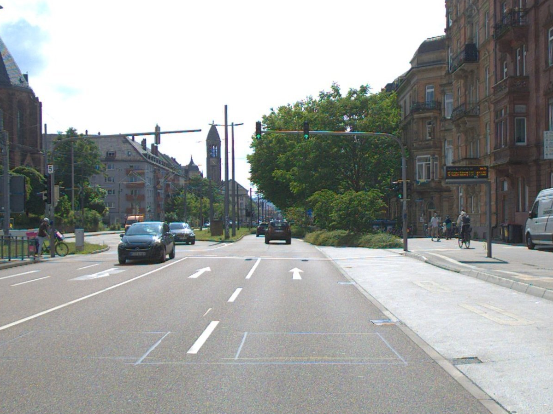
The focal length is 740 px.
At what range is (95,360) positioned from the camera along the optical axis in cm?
840

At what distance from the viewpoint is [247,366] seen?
800 cm

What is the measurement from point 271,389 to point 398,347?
2.92m

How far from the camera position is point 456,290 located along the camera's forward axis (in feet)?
52.4

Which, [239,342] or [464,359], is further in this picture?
[239,342]

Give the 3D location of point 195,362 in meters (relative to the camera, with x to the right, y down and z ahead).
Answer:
(-0.89, 1.63, 8.23)

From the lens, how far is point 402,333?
10499mm

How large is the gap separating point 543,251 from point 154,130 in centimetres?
1838

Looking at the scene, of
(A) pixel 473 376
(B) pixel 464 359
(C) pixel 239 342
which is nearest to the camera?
(A) pixel 473 376

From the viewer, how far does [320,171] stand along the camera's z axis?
73.6 m

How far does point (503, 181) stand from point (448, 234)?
6.50m

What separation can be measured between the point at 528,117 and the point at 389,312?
30.1m

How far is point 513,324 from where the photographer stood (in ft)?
34.7

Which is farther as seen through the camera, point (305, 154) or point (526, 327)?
point (305, 154)

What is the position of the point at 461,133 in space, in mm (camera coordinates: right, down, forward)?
(13700, -5219, 54560)

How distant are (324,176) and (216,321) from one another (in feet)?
206

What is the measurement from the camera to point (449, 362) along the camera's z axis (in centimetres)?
827

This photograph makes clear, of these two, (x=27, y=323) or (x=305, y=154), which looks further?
(x=305, y=154)

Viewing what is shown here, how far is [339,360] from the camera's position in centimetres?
846

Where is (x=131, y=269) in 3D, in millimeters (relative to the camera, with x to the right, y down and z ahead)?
(-4778, 1975, 24742)

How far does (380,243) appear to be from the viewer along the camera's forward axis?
3903cm

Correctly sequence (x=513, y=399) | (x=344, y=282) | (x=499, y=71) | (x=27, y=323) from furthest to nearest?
(x=499, y=71) > (x=344, y=282) > (x=27, y=323) > (x=513, y=399)

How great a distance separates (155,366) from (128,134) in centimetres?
2849
